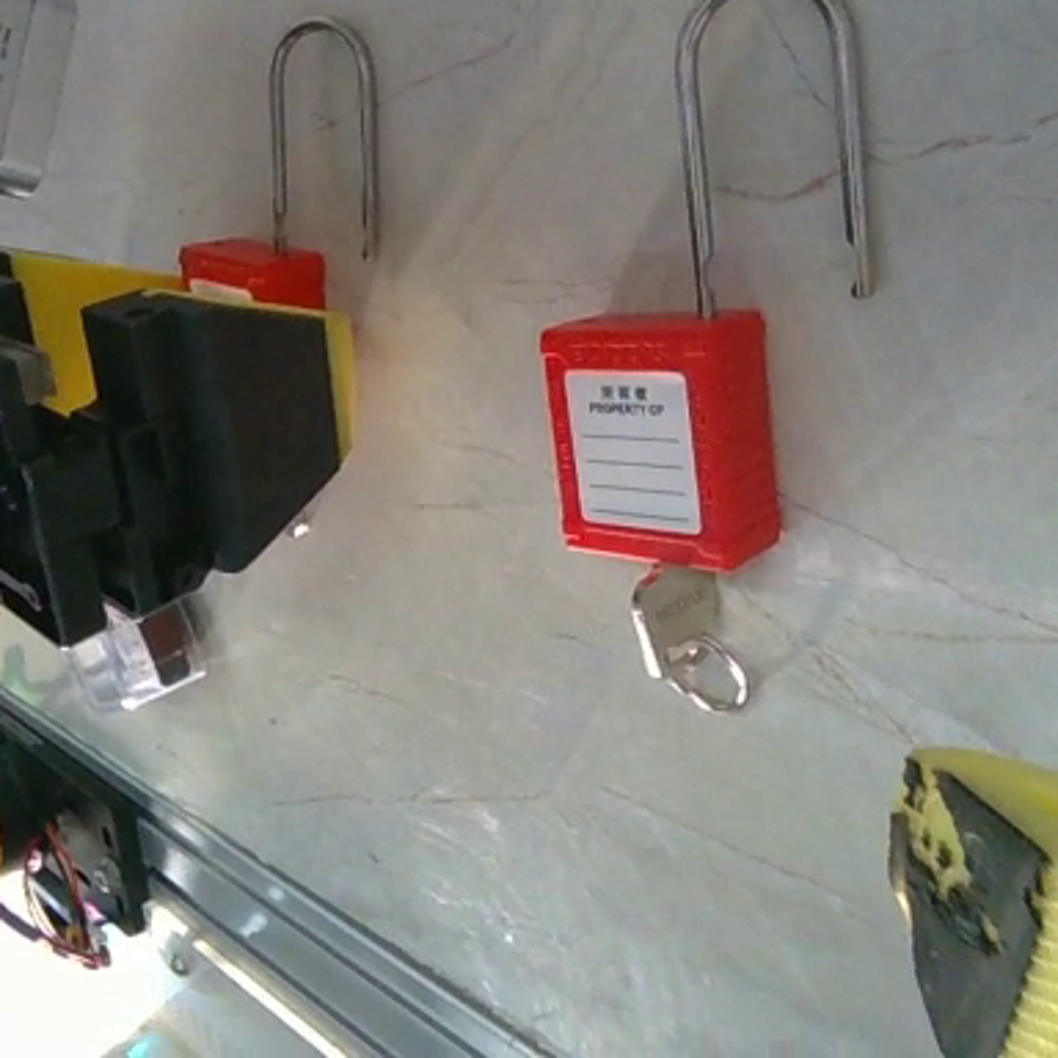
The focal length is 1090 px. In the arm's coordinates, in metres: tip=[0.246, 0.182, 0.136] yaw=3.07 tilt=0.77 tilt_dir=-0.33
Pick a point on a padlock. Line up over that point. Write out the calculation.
Padlock: pixel (659, 398)
Where the gripper would land: (956, 452)
Offset right in the image ≈ -0.046 m
Offset up in the image ≈ 0.006 m
Image right, in the arm's axes = (cos(yaw), sin(yaw)) = (cos(3.07), sin(3.07)) = (-0.997, 0.072)
Image up, in the arm's axes = (-sin(yaw), cos(yaw)) = (-0.072, -0.997)
Move = offset right * image right + offset up * image up = -0.046 * (-0.997, 0.072) + 0.006 * (-0.072, -0.997) = (0.045, -0.009) m
Target = tip + move = (0.246, 0.182) + (0.045, -0.009) = (0.291, 0.173) m
Length of the move = sqrt(0.045^2 + (-0.009)^2) = 0.046 m
Lined up already (within 0.02 m)? 0.046 >= 0.02, so no
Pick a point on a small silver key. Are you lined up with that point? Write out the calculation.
Small silver key: pixel (676, 604)
Where the gripper would land: (956, 452)
Offset right in the image ≈ -0.044 m
Offset up in the image ≈ -0.038 m
Image right, in the arm's axes = (cos(yaw), sin(yaw)) = (cos(3.07), sin(3.07)) = (-0.997, 0.072)
Image up, in the arm's axes = (-sin(yaw), cos(yaw)) = (-0.072, -0.997)
Move = offset right * image right + offset up * image up = -0.044 * (-0.997, 0.072) + (-0.038) * (-0.072, -0.997) = (0.047, 0.035) m
Target = tip + move = (0.246, 0.182) + (0.047, 0.035) = (0.293, 0.217) m
Length of the move = sqrt(0.047^2 + 0.035^2) = 0.059 m
Lined up (within 0.02 m)? 0.059 >= 0.02, so no
